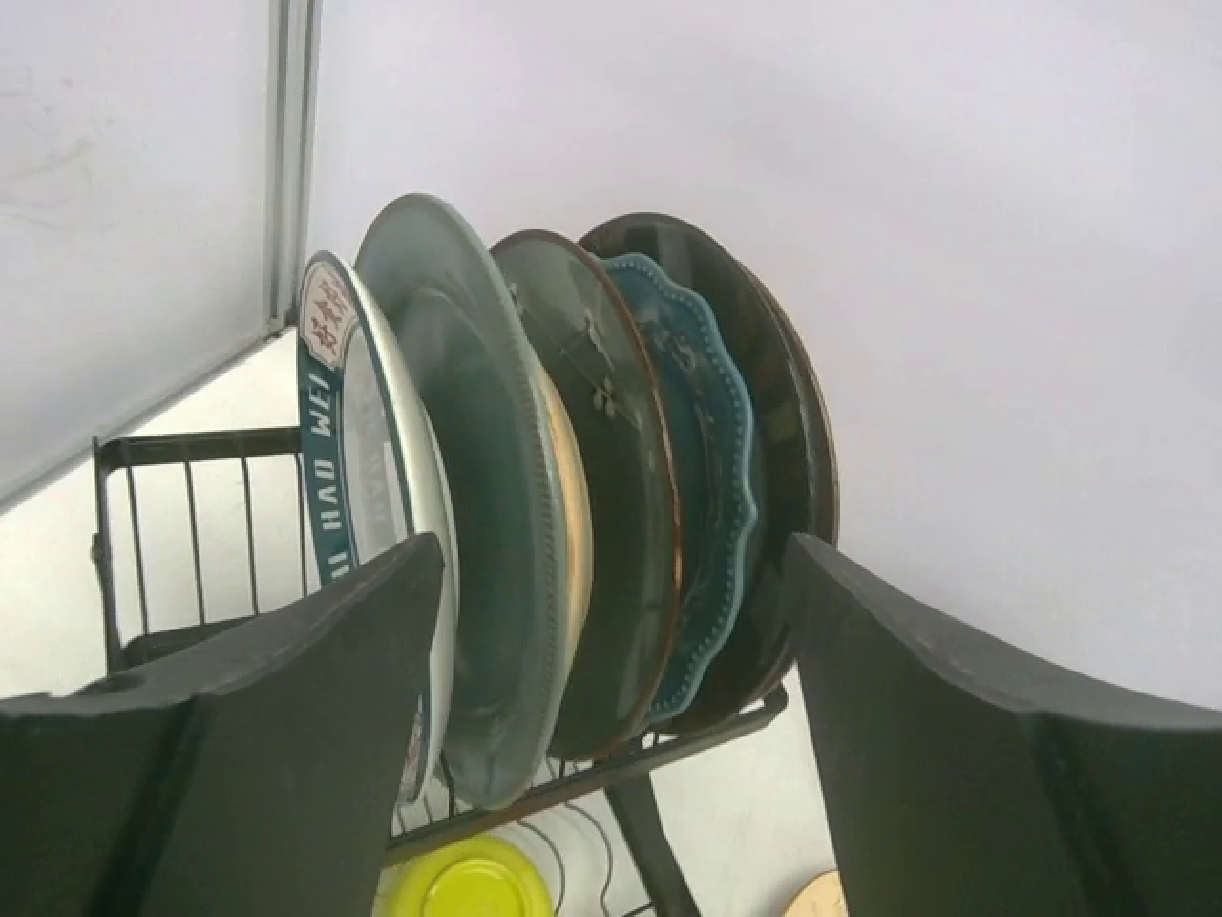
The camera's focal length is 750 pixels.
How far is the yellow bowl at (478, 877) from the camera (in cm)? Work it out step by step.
Real size ≈ 7.6 cm
Edge pixels: (403, 875), (539, 875)
Size in the image = 539 - 403 = 136 px
Distance from the camera = focal length × real size / size in the image = 750 × 7.6 / 136 = 41.9 cm
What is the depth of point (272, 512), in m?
0.624
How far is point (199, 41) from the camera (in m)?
0.577
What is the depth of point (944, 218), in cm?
56.1
